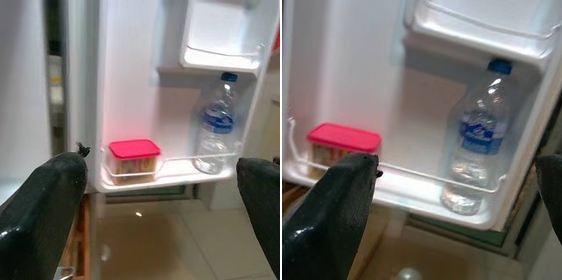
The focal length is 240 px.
depth from camera for the bottle @ (478,146)
29.1 cm
how far is it the container @ (343,143) to the point at (408,54)
14.4 cm
I'm trying to figure out if the point at (471,115) or the point at (400,119) is closer to the camera. Which?
The point at (471,115)
Give me the range from the camera to the container @ (343,143).
29.9 cm
How much extra distance from the camera does the point at (505,239) have compared with the point at (508,206)?
77.3 cm
What's the depth to the point at (408,54)?
31.5 cm
